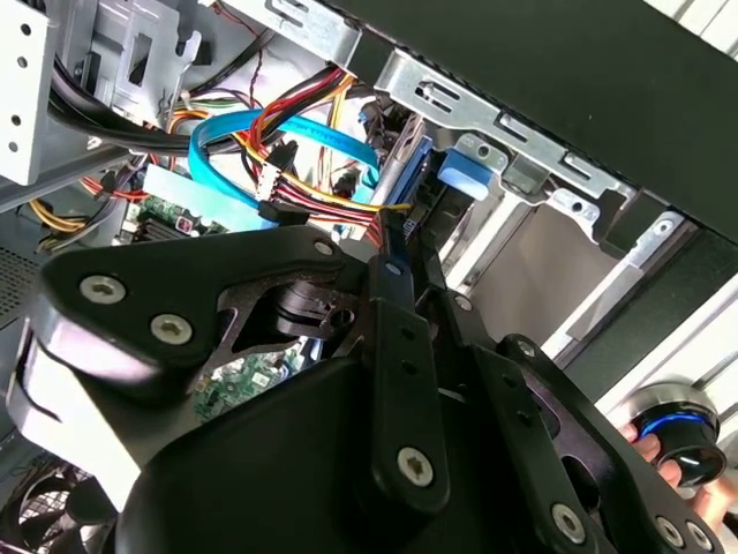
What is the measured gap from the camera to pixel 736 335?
1.121 ft

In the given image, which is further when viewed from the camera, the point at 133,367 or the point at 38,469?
the point at 38,469

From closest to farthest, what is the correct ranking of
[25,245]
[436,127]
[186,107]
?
[436,127] → [186,107] → [25,245]

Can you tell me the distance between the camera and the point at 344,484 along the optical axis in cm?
6.5

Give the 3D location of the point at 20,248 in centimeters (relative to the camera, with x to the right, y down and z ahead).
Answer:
(-25.7, -1.9, 33.4)

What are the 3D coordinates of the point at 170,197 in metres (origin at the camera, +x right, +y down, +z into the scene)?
(-0.051, -0.020, 0.117)

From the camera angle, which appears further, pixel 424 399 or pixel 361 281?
pixel 361 281

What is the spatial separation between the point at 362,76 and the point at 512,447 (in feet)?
0.344

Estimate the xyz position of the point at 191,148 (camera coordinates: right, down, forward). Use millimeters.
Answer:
(-52, -38, 136)

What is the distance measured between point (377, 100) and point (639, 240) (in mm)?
176

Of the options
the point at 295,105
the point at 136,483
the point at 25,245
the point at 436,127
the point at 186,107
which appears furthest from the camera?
the point at 25,245

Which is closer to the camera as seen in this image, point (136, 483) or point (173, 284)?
point (136, 483)

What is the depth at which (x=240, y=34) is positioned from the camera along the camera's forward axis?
28.5cm

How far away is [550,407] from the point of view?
10.5 cm

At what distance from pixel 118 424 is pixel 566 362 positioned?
0.144 m

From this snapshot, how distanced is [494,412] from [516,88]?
85 mm

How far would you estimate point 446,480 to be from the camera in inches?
2.55

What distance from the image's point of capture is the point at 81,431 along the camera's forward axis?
6.8 cm

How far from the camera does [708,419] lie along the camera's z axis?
0.350 meters

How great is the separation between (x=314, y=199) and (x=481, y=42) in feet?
0.235

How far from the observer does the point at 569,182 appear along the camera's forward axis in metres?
0.139

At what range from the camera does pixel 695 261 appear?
0.449ft

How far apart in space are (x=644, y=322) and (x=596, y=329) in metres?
0.014
